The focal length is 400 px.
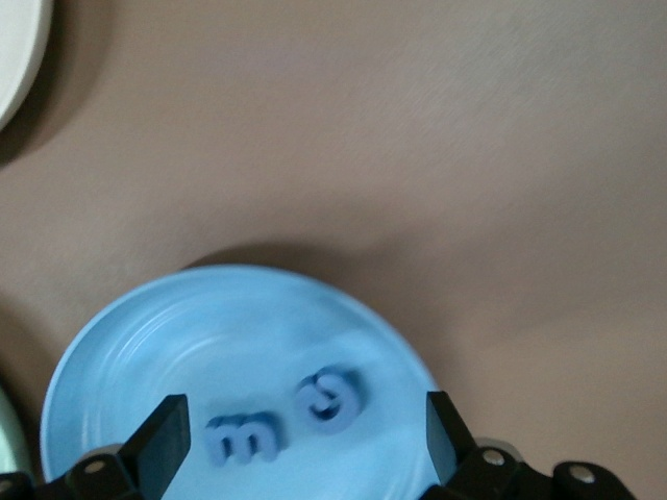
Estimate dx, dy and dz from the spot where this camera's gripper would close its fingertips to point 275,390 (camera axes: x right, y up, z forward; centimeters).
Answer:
(-2.0, -1.1, 4.2)

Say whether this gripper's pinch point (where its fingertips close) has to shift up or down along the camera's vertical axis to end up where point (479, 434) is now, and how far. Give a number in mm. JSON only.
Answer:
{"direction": "down", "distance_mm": 37}

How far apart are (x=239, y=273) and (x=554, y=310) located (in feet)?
0.505

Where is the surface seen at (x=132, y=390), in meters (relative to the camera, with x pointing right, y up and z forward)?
(-0.105, -0.072, 0.208)

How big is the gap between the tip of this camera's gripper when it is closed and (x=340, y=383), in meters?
0.039

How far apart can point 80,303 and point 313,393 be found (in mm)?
129

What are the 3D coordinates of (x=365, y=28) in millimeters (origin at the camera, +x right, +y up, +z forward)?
(13, 99, 177)

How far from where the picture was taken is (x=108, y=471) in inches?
3.96

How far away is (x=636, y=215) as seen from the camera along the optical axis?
18.7cm

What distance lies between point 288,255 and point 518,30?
145 mm

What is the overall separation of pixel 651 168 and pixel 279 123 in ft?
0.564

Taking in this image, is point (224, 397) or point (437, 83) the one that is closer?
point (437, 83)

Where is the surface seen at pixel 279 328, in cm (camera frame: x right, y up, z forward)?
(-2.7, -3.8, 19.9)

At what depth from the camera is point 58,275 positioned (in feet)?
0.675

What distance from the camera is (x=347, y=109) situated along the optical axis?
0.604 ft

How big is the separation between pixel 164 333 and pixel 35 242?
8.1cm

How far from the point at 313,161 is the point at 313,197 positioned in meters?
0.017

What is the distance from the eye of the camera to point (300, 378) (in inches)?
8.05

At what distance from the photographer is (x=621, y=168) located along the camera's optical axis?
18.3cm

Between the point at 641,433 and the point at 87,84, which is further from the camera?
the point at 641,433

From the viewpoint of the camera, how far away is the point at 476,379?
0.206 m

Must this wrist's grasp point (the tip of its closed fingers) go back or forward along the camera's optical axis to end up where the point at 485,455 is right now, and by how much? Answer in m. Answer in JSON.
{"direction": "back", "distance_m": 0.060}

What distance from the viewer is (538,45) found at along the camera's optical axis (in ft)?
0.575

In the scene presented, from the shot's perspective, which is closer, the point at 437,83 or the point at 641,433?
the point at 437,83

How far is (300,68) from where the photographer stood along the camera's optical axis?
7.15 inches
